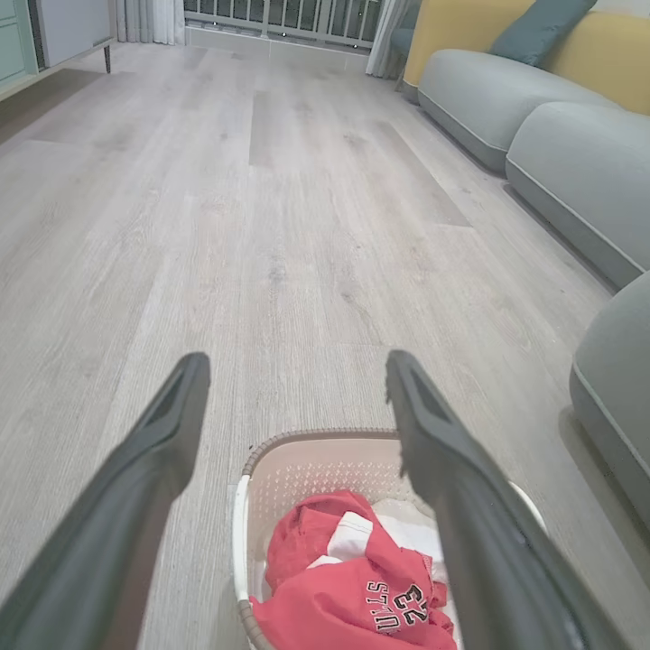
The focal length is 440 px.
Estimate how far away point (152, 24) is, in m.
3.398
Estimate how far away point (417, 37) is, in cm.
290.8
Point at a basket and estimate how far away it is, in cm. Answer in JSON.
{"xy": [308, 463], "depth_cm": 52.8}
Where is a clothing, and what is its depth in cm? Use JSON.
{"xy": [360, 598], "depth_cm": 41.0}
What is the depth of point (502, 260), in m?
1.294
